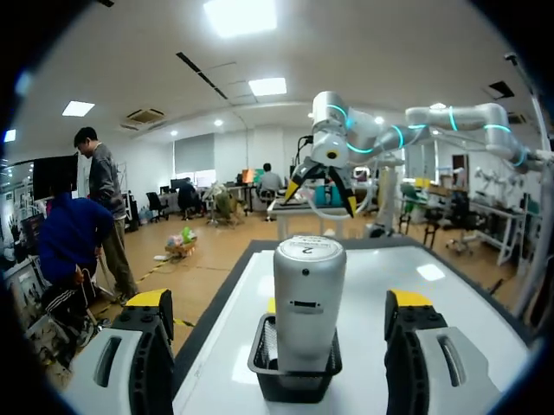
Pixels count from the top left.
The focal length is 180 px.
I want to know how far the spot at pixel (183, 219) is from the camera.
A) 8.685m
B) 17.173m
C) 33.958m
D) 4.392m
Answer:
D) 4.392m
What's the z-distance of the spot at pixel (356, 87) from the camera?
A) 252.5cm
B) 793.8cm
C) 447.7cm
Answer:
A) 252.5cm
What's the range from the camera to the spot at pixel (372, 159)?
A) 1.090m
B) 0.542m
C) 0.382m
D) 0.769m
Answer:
B) 0.542m
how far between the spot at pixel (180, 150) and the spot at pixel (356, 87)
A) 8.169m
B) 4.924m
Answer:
B) 4.924m
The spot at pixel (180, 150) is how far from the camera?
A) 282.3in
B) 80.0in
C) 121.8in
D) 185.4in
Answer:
D) 185.4in
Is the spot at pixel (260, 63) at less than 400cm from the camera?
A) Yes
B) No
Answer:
A) Yes
